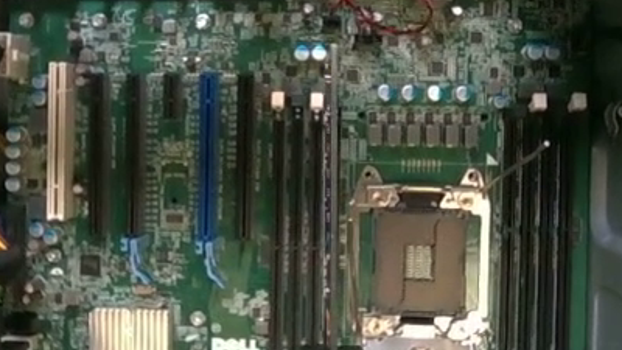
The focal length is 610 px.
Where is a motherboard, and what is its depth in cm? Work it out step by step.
Pixel: (248, 179)
Edge pixels: (28, 231), (586, 192)
Apparent span = √((586 - 28)² + (231 - 192)²) = 559 px
True span ≈ 30.7 cm
Distance from the camera = focal length × true span / apparent span = 610 × 30.7 / 559 = 33.5 cm
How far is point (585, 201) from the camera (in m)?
0.331
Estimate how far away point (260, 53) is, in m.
0.340
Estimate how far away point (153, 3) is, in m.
0.343
